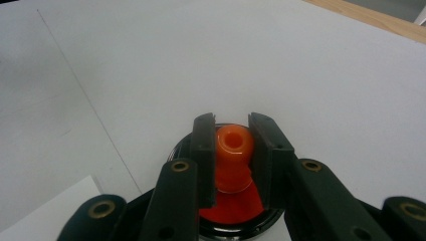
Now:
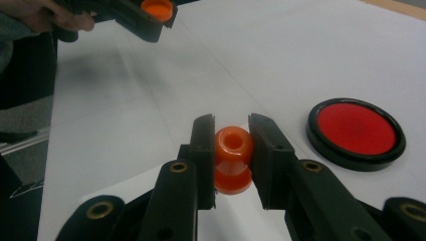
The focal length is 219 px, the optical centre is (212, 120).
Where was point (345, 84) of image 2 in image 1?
[233, 96]
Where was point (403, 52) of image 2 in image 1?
[303, 46]
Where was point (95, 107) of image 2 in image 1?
out of view
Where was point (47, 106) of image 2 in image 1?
out of view
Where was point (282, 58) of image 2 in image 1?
[162, 64]
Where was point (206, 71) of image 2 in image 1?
[51, 92]
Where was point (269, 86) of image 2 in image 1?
[134, 109]
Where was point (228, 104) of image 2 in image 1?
[65, 147]
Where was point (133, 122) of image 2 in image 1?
out of view
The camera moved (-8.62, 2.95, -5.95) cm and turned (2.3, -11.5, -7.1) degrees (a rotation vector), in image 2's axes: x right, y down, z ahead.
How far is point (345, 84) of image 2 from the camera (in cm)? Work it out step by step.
Match in image 1: (233, 96)
Lens distortion: small
With the camera's turn undone = (233, 96) rotated by (-2.3, 11.5, 7.1) degrees = (281, 110)
Parallax in x = 281 - 345 = -64 px
Pixels from centre = 281 - 212 = 69 px
Depth = (focal length * move right - pixels from centre * move ahead) / parallax = (219 * (-8.62) - 69 * (-5.95)) / (-64) = (-1887.78 - (-410.55)) / (-64) = -1477.23 / (-64) = 23.1 cm
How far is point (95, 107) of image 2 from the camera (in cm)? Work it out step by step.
Match in image 1: out of view, so can't triangulate
Depth: about 23.6 cm
